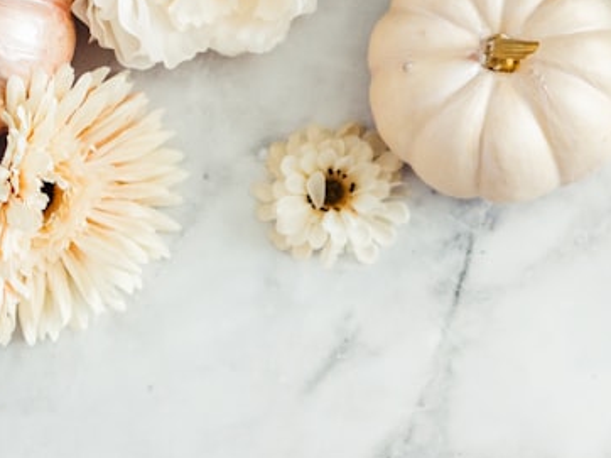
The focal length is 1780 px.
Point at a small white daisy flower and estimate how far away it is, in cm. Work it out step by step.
Position in the image: (66, 207)
Endpoints: (2, 342), (124, 75)
Span in the image = sqrt((124 - 2)^2 + (342 - 75)^2) = 294 px
True span: about 9.5 cm
Distance = focal length * true span / span in the image = 1780 * 9.5 / 294 = 57.5 cm
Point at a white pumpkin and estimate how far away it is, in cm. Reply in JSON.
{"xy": [502, 70], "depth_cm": 57.3}
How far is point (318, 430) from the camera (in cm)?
62.0
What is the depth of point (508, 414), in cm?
62.2
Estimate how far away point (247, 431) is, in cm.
61.9
